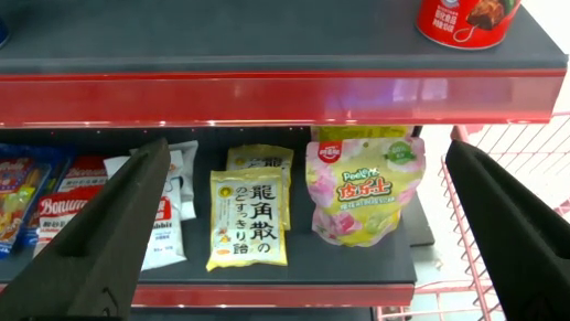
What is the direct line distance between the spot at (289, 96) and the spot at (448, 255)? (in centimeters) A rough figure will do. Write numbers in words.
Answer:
One hundred four centimetres
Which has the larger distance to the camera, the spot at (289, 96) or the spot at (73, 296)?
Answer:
The spot at (289, 96)
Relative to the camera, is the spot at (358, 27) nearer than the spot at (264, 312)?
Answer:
Yes
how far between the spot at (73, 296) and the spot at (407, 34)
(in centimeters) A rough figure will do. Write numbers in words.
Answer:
Twenty-nine centimetres
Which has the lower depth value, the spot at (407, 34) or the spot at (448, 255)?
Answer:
The spot at (407, 34)
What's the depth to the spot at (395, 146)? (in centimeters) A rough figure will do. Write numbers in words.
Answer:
Fifty-four centimetres
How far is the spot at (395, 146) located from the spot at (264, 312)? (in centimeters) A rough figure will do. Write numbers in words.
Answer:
Sixty-two centimetres
